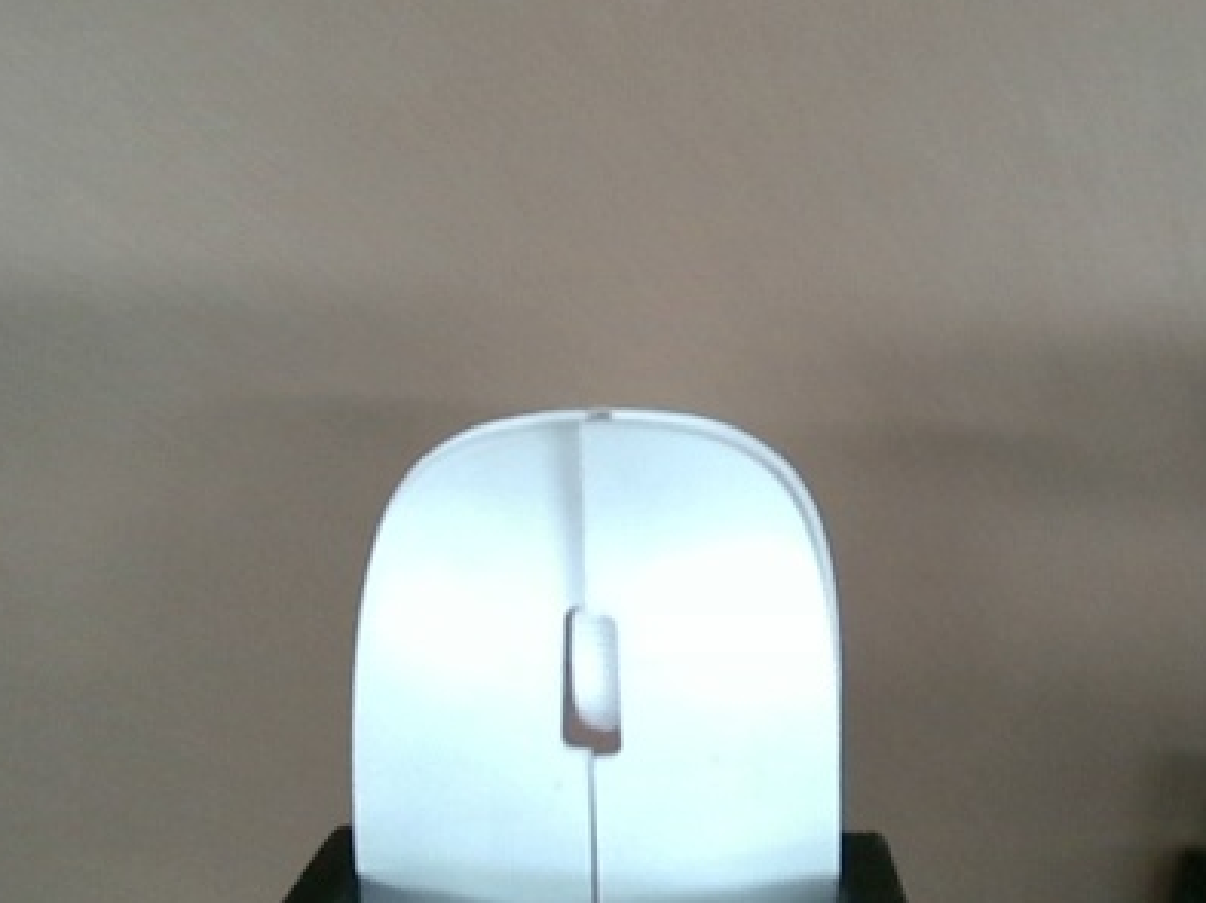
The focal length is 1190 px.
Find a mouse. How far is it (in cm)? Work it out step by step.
Pixel: (598, 668)
Edges: (353, 806), (837, 806)
Size in pixels = 837 - 353 = 484 px
True size ≈ 5.6 cm
Depth = focal length * true size / size in pixels = 1190 * 5.6 / 484 = 13.8 cm
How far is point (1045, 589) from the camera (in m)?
0.217
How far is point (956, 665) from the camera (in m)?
0.220
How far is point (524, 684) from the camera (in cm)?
13.4
